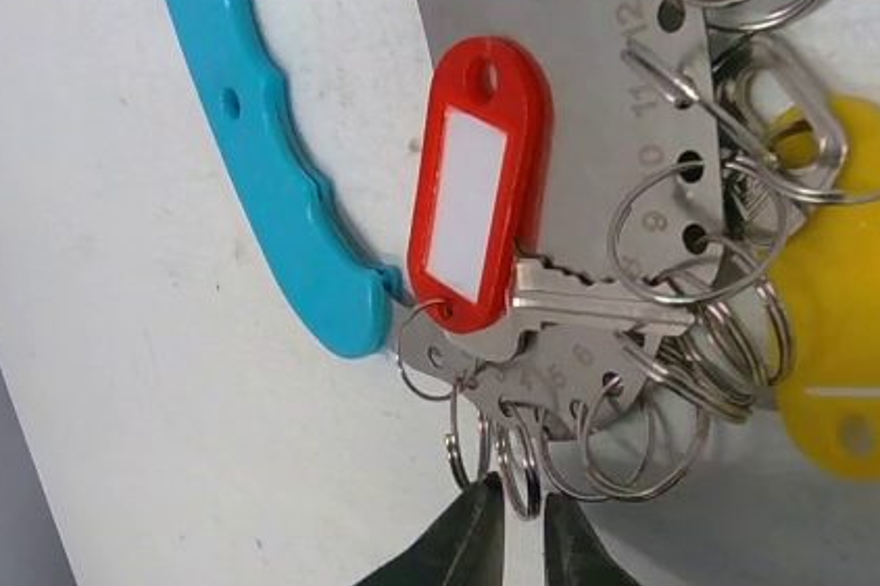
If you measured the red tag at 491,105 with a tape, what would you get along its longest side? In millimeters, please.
~44 millimetres.
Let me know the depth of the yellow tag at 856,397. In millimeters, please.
~108 millimetres.
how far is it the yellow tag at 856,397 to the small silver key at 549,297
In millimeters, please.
~45 millimetres.
